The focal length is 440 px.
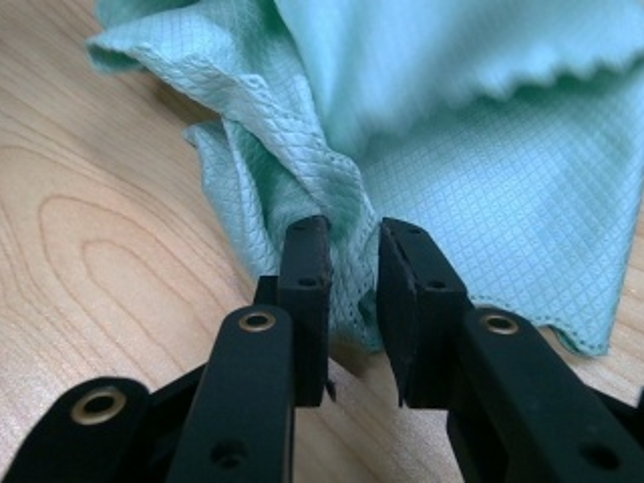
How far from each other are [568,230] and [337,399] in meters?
0.067

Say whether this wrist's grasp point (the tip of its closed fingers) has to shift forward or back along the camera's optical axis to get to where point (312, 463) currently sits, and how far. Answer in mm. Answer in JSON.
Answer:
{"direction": "back", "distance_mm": 20}

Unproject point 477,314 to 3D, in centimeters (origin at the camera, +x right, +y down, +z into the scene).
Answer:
(2.5, 1.2, 7.0)

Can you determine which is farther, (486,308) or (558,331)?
(558,331)

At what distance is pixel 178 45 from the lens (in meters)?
0.103

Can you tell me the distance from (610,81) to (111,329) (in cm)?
15.0

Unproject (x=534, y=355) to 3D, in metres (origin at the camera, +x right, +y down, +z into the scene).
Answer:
(0.030, 0.016, 0.062)

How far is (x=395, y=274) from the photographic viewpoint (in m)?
0.082

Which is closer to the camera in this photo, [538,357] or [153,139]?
[538,357]

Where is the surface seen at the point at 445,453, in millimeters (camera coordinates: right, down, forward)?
(27, 46, 94)

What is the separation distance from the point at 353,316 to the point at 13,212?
0.102 meters

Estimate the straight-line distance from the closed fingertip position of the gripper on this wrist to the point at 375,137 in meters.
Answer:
0.035

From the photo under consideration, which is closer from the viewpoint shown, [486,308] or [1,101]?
[486,308]

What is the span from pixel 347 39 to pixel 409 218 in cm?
5.5

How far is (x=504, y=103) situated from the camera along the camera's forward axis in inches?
4.98

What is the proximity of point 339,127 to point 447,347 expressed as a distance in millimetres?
64

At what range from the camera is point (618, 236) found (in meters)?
0.102

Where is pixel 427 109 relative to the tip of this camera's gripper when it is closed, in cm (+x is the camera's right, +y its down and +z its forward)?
(2.1, -4.2, 0.7)

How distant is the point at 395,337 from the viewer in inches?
3.16

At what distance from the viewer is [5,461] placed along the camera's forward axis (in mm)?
91

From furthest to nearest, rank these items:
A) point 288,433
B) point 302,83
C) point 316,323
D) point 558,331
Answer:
point 302,83, point 558,331, point 316,323, point 288,433

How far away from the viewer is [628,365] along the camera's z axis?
10.5 centimetres

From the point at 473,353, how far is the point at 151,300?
0.263 feet

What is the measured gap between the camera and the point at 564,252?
0.102 metres

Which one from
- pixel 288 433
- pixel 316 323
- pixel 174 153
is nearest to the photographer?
pixel 288 433

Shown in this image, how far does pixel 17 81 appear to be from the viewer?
151mm

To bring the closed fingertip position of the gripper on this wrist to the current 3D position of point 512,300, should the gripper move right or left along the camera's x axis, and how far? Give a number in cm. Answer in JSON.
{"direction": "right", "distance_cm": 3.4}
